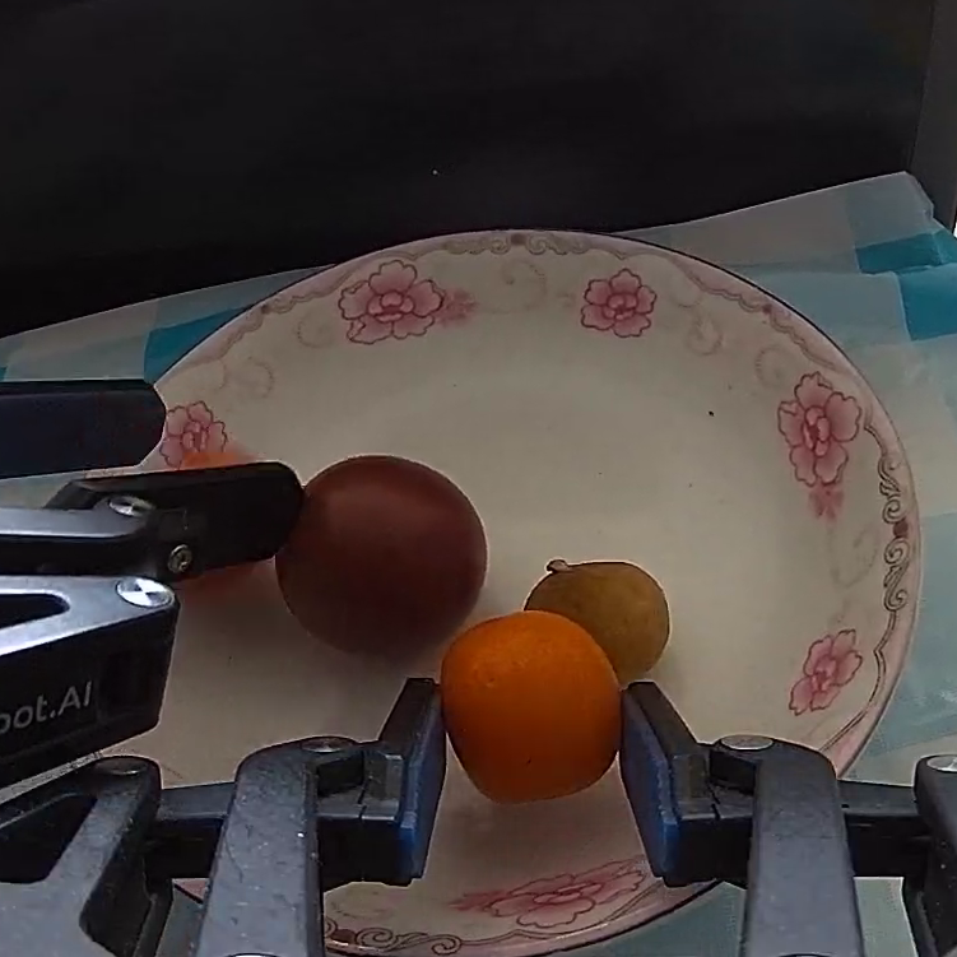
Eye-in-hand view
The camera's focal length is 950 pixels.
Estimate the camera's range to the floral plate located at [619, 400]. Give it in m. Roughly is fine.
0.23 meters
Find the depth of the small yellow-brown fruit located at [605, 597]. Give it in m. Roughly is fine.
0.18 meters
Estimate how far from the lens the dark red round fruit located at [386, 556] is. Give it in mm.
167 millimeters
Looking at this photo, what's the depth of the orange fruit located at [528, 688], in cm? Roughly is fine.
13 centimeters
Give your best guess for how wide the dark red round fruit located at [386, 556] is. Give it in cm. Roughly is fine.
4 centimeters
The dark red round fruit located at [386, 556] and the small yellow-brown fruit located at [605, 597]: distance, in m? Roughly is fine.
0.04 meters
